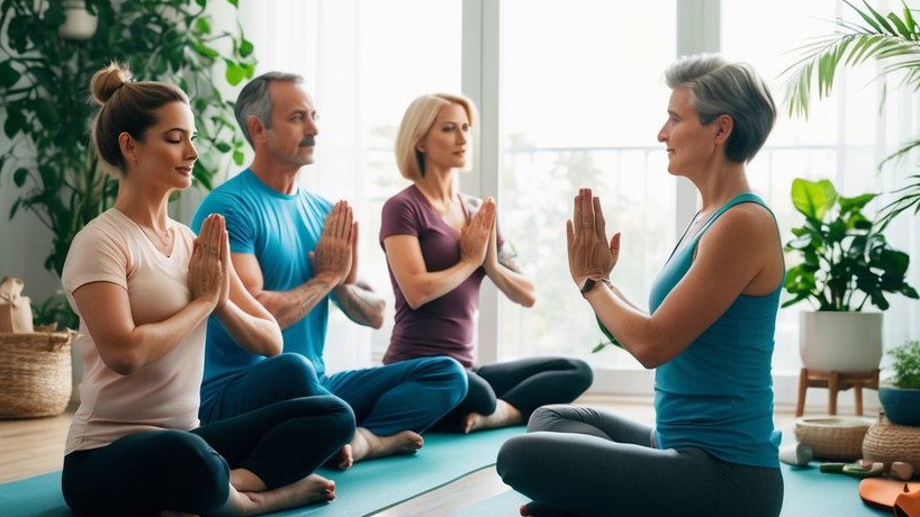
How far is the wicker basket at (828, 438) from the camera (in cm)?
387.1
